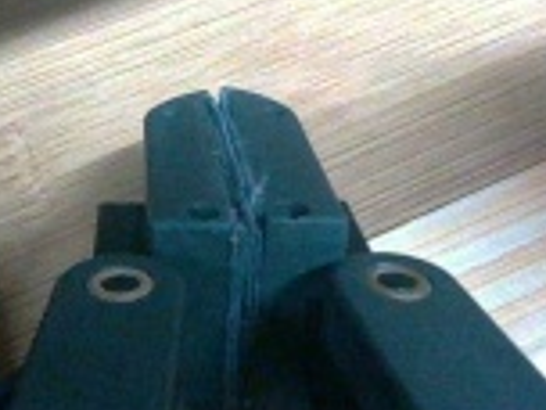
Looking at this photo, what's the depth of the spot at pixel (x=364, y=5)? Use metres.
The camera is 0.13 meters from the spot at pixel (x=364, y=5).
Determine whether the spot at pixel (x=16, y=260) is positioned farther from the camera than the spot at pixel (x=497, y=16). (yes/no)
No
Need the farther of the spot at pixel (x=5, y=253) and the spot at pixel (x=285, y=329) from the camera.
The spot at pixel (x=5, y=253), by depth.
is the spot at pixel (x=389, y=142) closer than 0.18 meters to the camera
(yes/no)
Yes
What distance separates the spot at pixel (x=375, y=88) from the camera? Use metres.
0.13 meters from the camera.
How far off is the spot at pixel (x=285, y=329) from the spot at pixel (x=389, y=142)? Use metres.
~0.05 meters
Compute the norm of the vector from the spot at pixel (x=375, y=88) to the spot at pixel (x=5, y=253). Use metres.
Roughly 0.06 meters.
